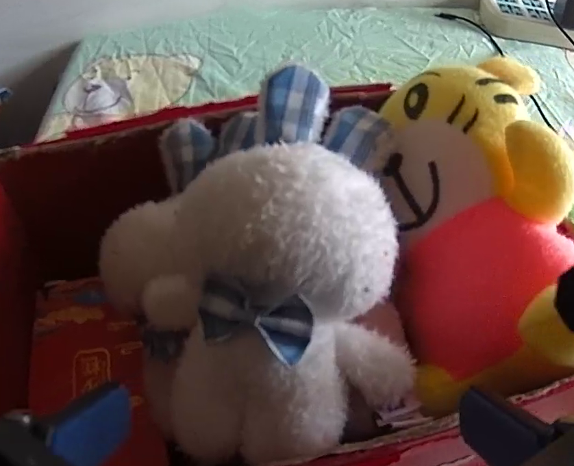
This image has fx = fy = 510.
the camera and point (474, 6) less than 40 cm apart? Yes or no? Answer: No
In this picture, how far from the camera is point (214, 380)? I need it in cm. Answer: Roughly 17.4 cm.
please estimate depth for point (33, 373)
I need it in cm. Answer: Its depth is about 25.6 cm.
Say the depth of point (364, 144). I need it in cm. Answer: Looks like 22.3 cm.
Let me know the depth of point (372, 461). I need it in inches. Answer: Maybe 6.2 in.
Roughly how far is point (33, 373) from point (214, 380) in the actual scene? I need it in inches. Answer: Around 5.7 in.
